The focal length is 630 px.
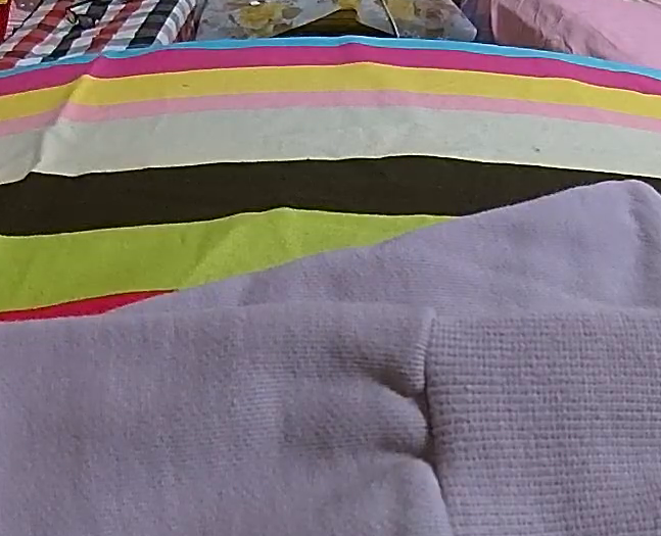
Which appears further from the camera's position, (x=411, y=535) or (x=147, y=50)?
(x=147, y=50)

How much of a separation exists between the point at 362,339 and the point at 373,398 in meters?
0.012

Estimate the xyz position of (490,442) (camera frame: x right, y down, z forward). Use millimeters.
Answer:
(28, 30, 106)

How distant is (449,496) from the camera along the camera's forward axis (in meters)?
0.101

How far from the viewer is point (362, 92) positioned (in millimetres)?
321

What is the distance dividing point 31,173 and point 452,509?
0.768 ft

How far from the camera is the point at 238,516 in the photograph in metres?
0.102

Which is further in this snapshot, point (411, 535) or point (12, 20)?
point (12, 20)

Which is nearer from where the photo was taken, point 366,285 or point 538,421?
point 538,421

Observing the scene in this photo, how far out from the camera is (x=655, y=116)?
0.336 metres

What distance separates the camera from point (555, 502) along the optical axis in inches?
3.91

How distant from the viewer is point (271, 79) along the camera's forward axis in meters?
0.335

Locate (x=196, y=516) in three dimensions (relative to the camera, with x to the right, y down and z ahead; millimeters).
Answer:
(-23, 42, 102)

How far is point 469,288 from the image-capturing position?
0.165 meters

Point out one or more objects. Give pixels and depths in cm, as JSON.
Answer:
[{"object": "pants", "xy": [294, 506], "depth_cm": 10.3}, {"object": "striped sheet", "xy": [132, 140], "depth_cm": 27.6}]

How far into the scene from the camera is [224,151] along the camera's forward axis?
0.264 m

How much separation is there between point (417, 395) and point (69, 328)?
7.5 centimetres

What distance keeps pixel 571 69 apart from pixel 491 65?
0.061 metres
